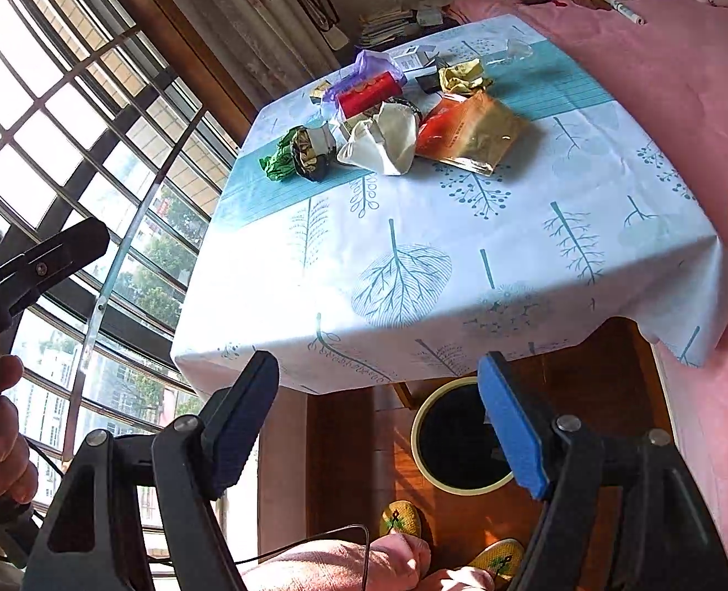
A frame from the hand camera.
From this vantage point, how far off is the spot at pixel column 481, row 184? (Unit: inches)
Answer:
Somewhere near 13.3 inches.
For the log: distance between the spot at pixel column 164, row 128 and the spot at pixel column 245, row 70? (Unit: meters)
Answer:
It comes to 0.397 meters.
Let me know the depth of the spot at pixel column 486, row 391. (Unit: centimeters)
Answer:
It's about 10.8 centimeters away.
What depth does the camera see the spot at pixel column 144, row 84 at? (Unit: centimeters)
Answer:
Roughly 69.1 centimeters from the viewpoint.
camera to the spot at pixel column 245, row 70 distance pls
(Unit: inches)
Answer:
Maybe 37.2 inches.
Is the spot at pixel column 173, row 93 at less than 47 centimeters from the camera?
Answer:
No
